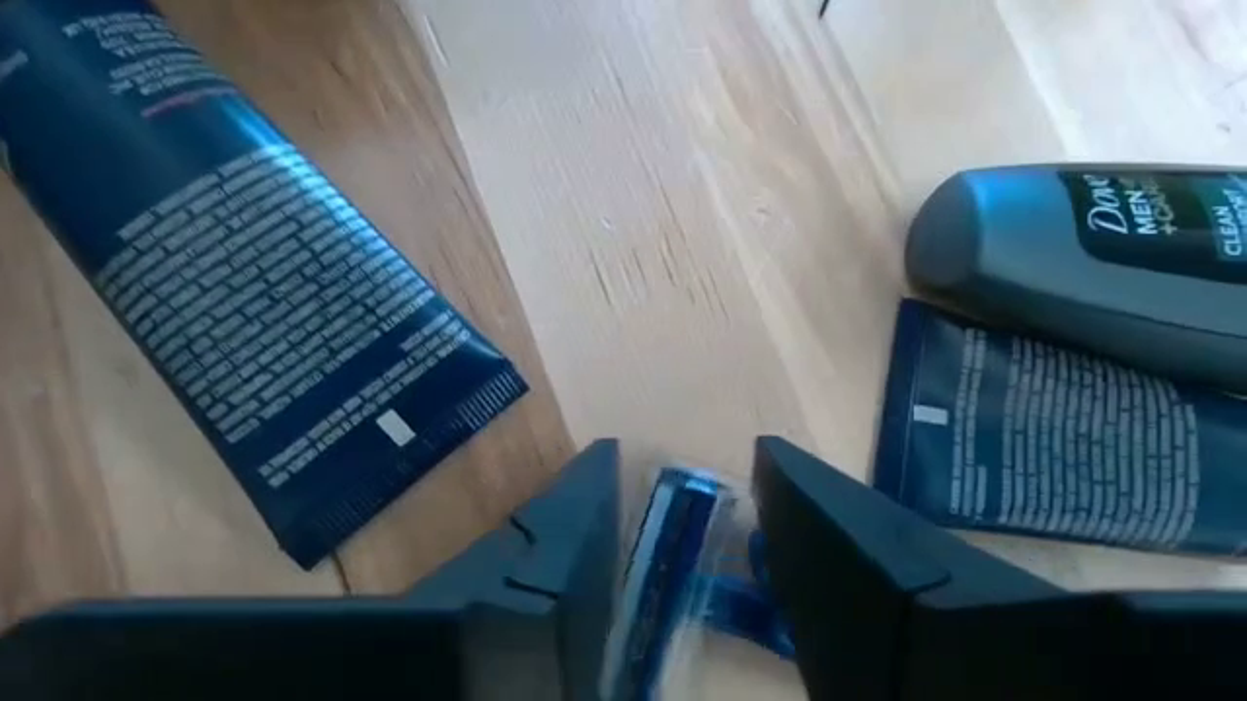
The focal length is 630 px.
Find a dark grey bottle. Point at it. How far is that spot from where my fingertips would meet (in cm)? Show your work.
Where the fingertips would meet: at (696, 457), depth ≈ 10.9 cm
Dark grey bottle: at (1088, 254), depth ≈ 11.2 cm
Ahead = object depth - fingertip depth = 11.2 - 10.9 = 0.3 cm
Right of the fingertips ≈ 7.1 cm
Down from the fingertips ≈ -3.6 cm
Straight-line distance = √(ahead² + right² + down²) = √(0.3² + 7.1² + (-3.6)²) = 8.0 cm
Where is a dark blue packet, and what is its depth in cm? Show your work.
Pixel: (336, 378)
Edge pixels: (117, 316), (307, 160)
Size in the image = √((307 - 117)² + (316 - 160)²) = 246 px
True size ≈ 3.5 cm
Distance from the camera = focal length · true size / size in the image = 630 · 3.5 / 246 = 9.0 cm
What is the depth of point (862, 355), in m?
0.128
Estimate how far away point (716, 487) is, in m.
0.113
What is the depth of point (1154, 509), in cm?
11.3
